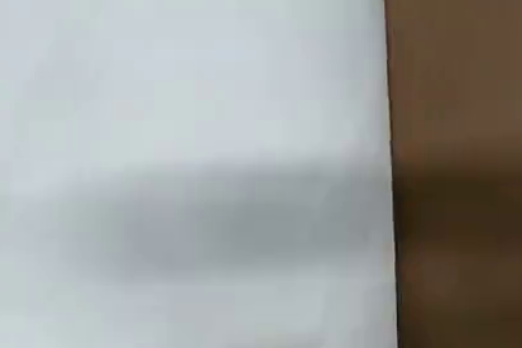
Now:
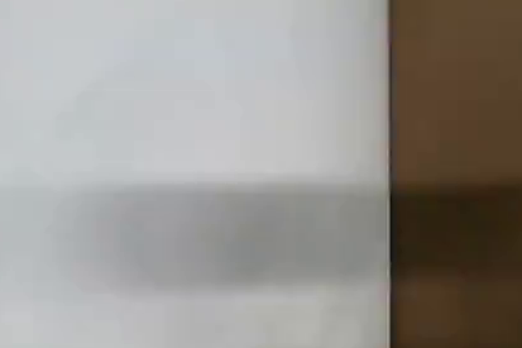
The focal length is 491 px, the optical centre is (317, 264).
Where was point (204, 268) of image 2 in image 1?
[225, 256]
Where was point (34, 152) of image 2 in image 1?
[54, 159]
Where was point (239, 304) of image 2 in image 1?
[261, 287]
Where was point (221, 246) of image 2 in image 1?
[239, 232]
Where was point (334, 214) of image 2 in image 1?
[344, 192]
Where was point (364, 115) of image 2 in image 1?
[365, 93]
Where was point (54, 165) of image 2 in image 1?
[74, 169]
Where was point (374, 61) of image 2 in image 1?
[370, 39]
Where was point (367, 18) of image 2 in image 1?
out of view
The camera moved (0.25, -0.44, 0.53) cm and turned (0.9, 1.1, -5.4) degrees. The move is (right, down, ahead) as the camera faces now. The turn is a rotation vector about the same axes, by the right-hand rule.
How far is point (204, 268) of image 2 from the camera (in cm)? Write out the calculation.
Same point in image 1: (225, 256)
Lens distortion: small
Without the rotation = (225, 256) rotated by (-0.9, -1.1, 5.4) degrees = (216, 255)
Disparity in y = 255 - 268 = -13 px
Pixels from centre = 255 - 264 = -9 px
Depth = (focal length * move down - pixels from centre * move ahead) / disparity = (491 * (-0.44) - (-9) * 0.53) / (-13) = (-216.04 - (-4.77)) / (-13) = -211.27 / (-13) = 16.3 cm
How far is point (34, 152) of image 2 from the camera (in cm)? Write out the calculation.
Same point in image 1: (54, 159)
Lens distortion: small
Without the rotation = (54, 159) rotated by (-0.9, -1.1, 5.4) degrees = (54, 141)
Disparity in x = 54 - 34 = 20 px
Pixels from centre = 54 - 317 = -263 px
Depth = (focal length * move right - pixels from centre * move ahead) / disparity = (491 * 0.25 - (-263) * 0.53) / 20 = (122.75 - (-139.39)) / 20 = 262.14 / 20 = 13.1 cm
